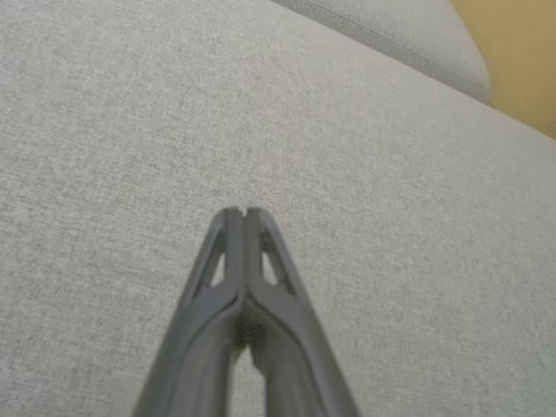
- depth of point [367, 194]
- ~27.6 cm
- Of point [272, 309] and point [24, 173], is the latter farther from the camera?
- yes
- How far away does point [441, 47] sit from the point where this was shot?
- ~66.7 cm
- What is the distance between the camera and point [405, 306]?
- ~23.9 cm
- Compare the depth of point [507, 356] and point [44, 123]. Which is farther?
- point [507, 356]
